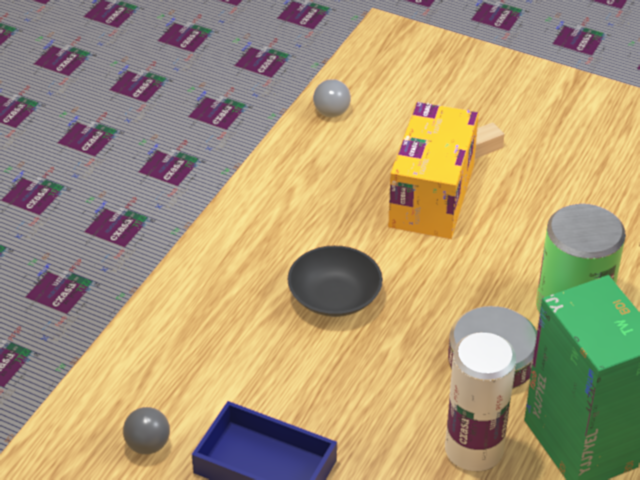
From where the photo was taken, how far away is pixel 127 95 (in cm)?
271.6

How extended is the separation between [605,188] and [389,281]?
275mm

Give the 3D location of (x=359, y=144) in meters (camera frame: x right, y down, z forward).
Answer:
(0.044, -0.106, 1.692)

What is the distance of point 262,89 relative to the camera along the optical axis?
107.42 inches

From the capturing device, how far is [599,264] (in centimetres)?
142.2

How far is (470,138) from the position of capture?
1.581 meters

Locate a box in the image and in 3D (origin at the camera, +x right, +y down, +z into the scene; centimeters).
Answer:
[587, 381], at (22.1, 11.7, 126.3)

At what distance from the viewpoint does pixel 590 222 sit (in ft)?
4.733

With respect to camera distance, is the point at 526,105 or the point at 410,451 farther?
the point at 526,105

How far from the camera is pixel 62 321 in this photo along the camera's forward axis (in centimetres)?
232.4

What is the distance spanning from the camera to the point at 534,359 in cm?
134.8

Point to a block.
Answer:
[488, 140]

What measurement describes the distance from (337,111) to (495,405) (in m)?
0.508

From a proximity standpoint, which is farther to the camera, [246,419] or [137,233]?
[137,233]

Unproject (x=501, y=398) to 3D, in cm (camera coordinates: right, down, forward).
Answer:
(15.4, 13.5, 130.0)

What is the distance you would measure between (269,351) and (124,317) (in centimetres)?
15.1

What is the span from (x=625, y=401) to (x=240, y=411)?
34.5 cm

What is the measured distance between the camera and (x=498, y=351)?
1294mm

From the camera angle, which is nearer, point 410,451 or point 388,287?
point 410,451
